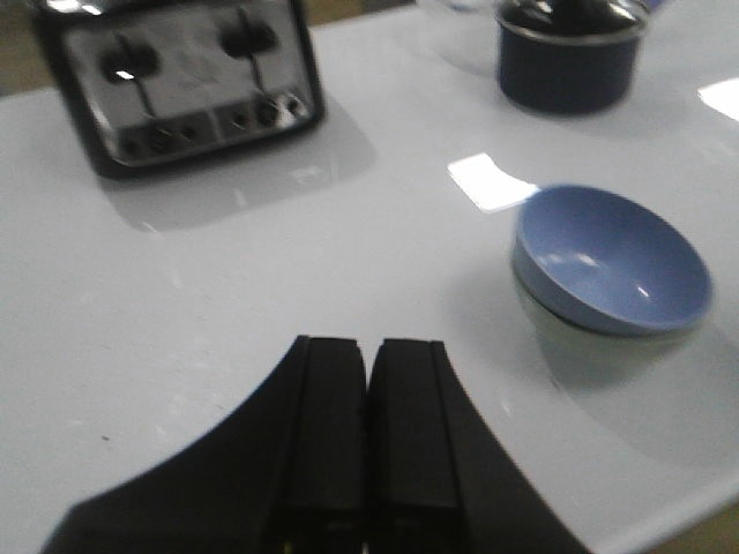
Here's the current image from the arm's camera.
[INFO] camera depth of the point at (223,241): 54 cm
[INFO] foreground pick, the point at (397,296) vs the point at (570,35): the point at (397,296)
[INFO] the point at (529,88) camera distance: 68 cm
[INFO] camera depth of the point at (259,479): 7 cm
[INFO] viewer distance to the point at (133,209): 58 cm
